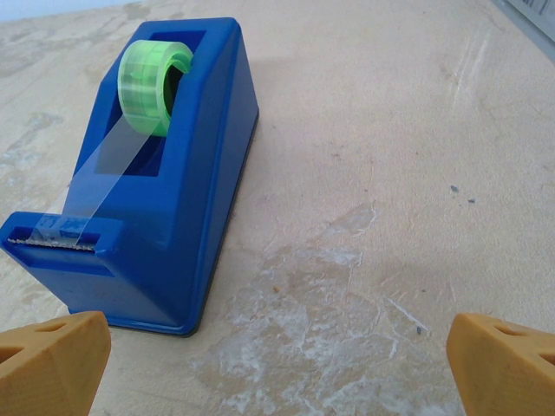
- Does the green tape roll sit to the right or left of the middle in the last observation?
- Left.
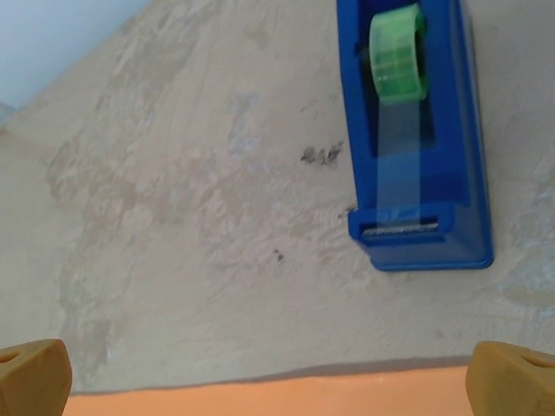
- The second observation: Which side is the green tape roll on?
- Right.
